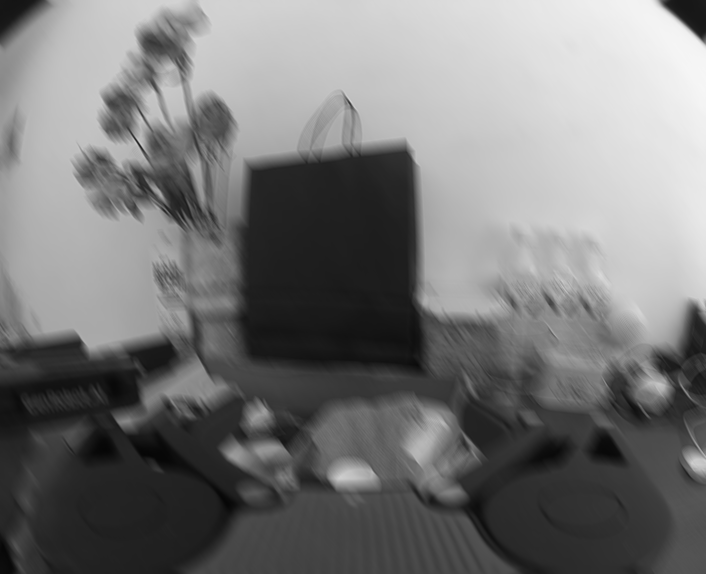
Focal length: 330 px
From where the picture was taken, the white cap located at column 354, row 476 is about 7.8 in away.
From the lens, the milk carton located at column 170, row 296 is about 21.3 in away.
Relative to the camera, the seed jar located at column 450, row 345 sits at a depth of 16.4 in.
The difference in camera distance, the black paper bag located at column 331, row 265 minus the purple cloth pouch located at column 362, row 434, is 7.3 in.
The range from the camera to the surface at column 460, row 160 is 17.7 in.
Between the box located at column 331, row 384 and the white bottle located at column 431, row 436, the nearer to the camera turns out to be the white bottle.
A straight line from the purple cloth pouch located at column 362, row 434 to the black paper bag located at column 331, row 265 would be 9.8 in long.
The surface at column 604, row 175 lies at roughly 15.1 in from the camera.
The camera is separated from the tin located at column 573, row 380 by 13.9 in.
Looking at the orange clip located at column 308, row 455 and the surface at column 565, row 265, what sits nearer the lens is the orange clip located at column 308, row 455.
